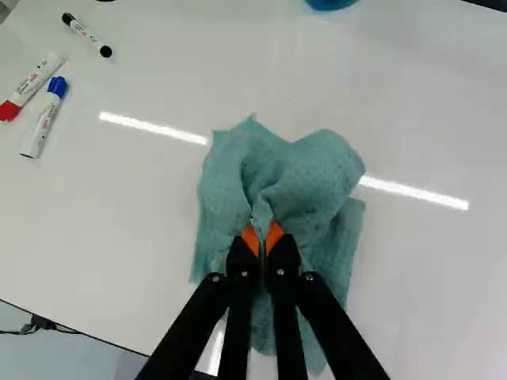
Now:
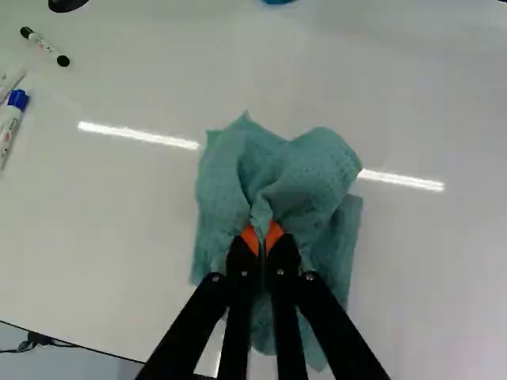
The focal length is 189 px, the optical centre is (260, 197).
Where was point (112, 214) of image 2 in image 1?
[152, 209]
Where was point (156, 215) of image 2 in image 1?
[196, 214]
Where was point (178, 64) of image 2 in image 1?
[223, 64]
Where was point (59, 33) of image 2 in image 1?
[101, 22]
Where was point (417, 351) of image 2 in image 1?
[451, 369]
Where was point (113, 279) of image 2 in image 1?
[150, 275]
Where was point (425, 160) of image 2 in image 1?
[468, 179]
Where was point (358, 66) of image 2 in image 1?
[404, 79]
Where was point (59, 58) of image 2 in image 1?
[102, 48]
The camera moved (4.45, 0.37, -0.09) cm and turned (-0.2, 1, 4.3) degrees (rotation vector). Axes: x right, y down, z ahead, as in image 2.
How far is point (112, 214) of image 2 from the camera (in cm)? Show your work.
Same point in image 1: (152, 209)
Lens distortion: small
Corrected for the turn = (152, 209) rotated by (0.2, -1, -4.3) degrees = (149, 217)
Shift in x = 149 - 112 = 37 px
Pixels from centre = 149 - 260 = -111 px
Depth = (focal length * move right - pixels from centre * move ahead) / shift = (189 * 4.45 - (-111) * (-0.09)) / 37 = (841.05 - 9.99) / 37 = 831.06 / 37 = 22.5 cm
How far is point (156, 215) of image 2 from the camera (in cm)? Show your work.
Same point in image 1: (196, 214)
Lens distortion: small
Corrected for the turn = (196, 214) rotated by (0.2, -1, -4.3) degrees = (194, 218)
Shift in x = 194 - 156 = 38 px
Pixels from centre = 194 - 260 = -66 px
Depth = (focal length * move right - pixels from centre * move ahead) / shift = (189 * 4.45 - (-66) * (-0.09)) / 38 = (841.05 - 5.94) / 38 = 835.11 / 38 = 22.0 cm
